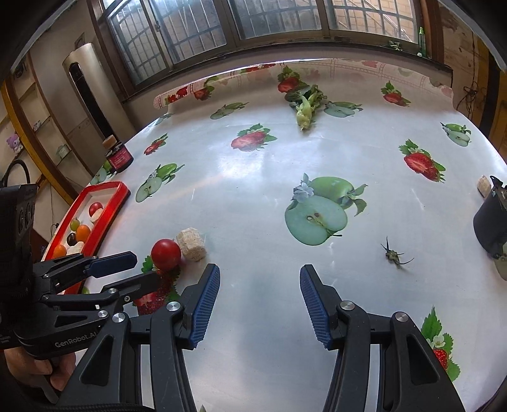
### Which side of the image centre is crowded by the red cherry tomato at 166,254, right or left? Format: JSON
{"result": "left"}

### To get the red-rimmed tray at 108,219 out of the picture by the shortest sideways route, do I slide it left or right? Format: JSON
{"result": "left"}

